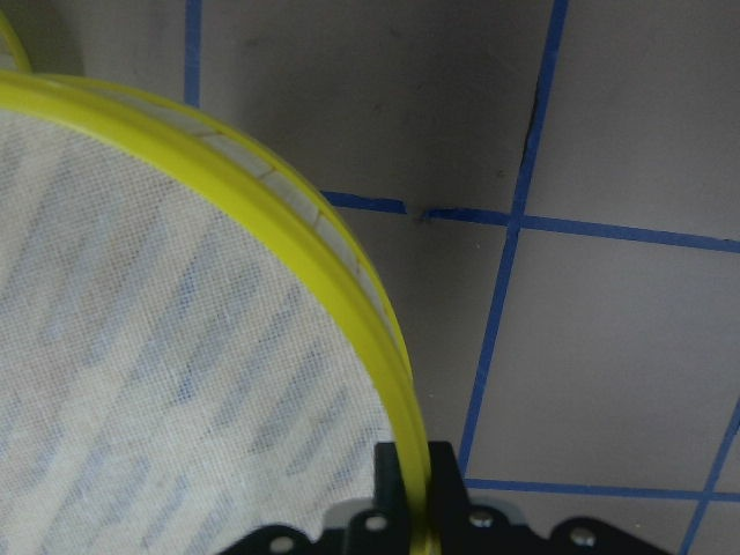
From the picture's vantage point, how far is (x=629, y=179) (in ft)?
1.295

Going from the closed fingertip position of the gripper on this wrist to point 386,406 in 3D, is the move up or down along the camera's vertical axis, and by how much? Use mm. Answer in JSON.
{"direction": "up", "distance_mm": 29}

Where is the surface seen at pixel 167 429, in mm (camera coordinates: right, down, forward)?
(-67, 49, 169)

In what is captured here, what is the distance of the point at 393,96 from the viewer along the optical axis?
0.365 meters

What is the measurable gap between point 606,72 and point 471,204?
12.8cm

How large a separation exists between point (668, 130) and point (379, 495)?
36.8 cm

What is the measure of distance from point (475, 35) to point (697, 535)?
1.660ft

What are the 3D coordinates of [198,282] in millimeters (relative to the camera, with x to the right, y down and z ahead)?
(-52, 3, 155)

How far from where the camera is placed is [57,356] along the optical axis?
6.33 inches

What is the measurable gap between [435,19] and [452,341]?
23.6 centimetres

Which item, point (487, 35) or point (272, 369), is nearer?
point (272, 369)

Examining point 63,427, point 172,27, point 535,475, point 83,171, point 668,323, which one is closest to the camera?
point 83,171

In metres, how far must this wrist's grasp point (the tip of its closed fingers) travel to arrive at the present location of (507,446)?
0.335

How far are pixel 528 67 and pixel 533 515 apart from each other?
386 millimetres

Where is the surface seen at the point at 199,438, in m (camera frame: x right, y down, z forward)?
(-0.056, 0.052, 0.169)

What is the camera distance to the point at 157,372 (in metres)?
0.163

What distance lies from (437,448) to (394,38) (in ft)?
0.945

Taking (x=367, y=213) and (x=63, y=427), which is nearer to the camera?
(x=63, y=427)

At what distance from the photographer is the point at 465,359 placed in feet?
1.425

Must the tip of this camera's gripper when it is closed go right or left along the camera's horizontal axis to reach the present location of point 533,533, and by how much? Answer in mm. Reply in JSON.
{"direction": "right", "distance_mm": 22}

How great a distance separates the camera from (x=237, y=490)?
0.174 metres

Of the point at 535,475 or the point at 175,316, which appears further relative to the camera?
the point at 535,475

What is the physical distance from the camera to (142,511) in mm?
180

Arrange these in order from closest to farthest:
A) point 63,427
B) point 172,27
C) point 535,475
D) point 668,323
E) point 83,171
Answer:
1. point 83,171
2. point 63,427
3. point 172,27
4. point 668,323
5. point 535,475

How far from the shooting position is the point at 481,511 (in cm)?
11.4

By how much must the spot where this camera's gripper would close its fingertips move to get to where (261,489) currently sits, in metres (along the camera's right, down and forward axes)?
(-0.048, 0.010, 0.014)

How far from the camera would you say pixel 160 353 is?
0.527 ft
